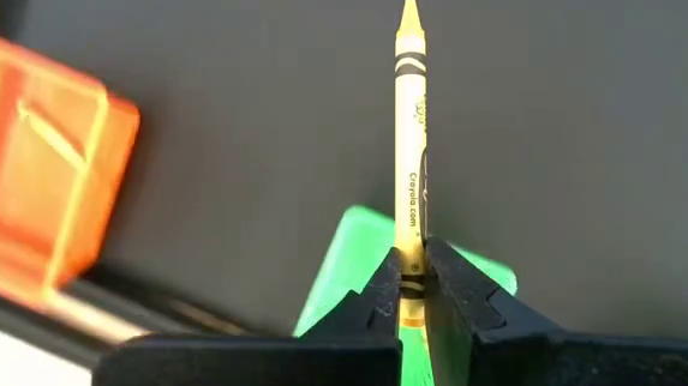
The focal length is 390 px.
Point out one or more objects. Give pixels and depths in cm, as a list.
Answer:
- yellow crayon (410,139): 10.8 cm

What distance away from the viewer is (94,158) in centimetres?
25.6

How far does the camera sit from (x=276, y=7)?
0.902 feet

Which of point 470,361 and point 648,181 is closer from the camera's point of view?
point 470,361

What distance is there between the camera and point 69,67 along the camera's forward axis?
0.298 metres

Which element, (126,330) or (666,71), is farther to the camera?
(126,330)

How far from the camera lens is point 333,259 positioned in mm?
239

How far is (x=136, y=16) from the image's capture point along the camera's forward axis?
0.938 feet

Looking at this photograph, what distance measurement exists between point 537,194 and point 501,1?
0.452 ft

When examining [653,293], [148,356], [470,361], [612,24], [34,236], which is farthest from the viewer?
[34,236]

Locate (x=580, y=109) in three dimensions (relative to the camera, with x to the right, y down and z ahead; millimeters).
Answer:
(167, -59, 266)

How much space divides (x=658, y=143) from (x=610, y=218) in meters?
0.062

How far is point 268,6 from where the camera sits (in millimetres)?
275

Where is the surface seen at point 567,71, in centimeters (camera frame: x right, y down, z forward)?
(15.6, -8.5, 26.2)

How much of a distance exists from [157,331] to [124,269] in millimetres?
59

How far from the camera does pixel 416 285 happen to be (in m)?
0.102

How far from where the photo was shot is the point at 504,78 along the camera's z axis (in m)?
0.267

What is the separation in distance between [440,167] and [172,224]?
0.696 ft
